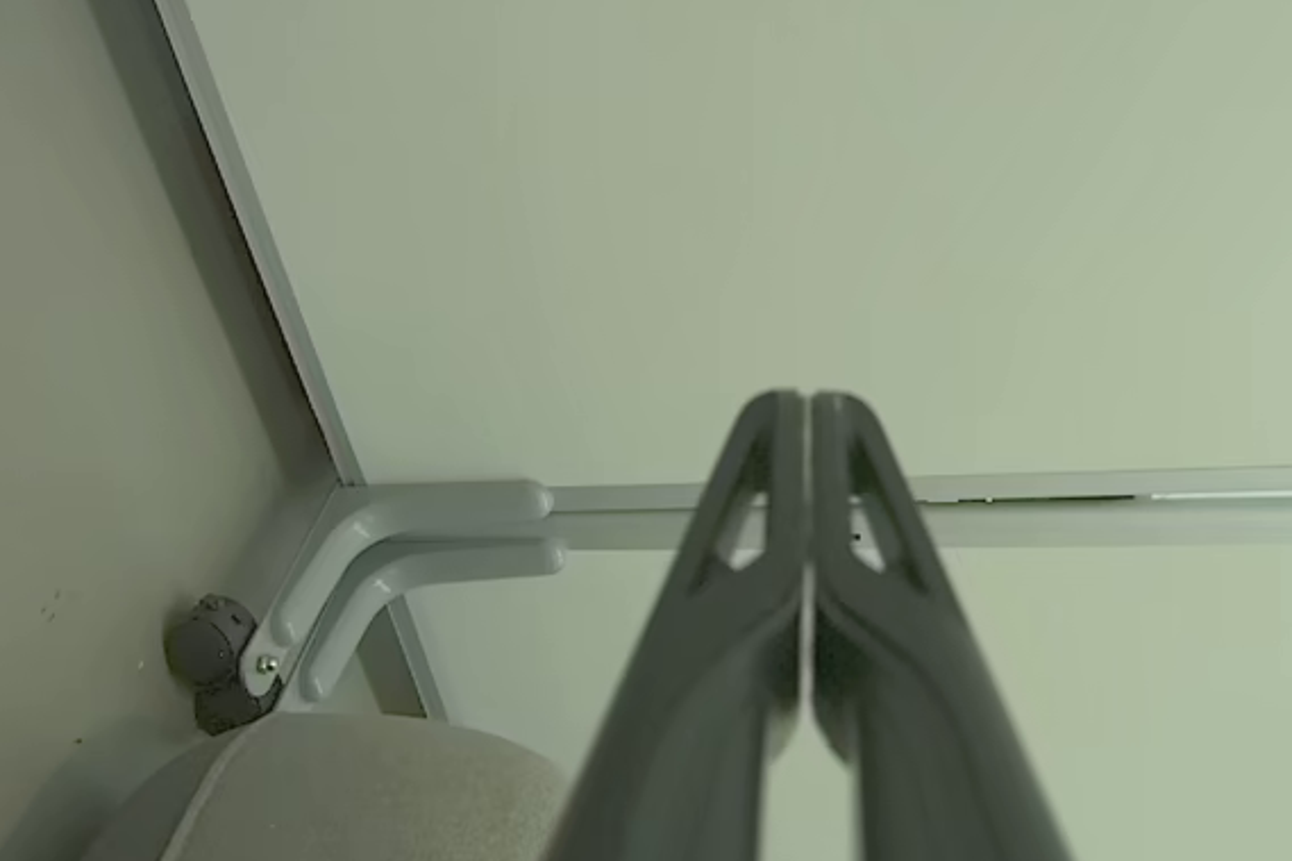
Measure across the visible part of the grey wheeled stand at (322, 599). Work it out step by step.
Actual size ≈ 29.8 cm
Edge pixels: (179, 678), (534, 482)
Apparent size = √((534 − 179)² + (678 − 482)²) = 406 px
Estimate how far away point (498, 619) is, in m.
1.014
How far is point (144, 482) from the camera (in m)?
0.775
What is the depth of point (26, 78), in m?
0.674
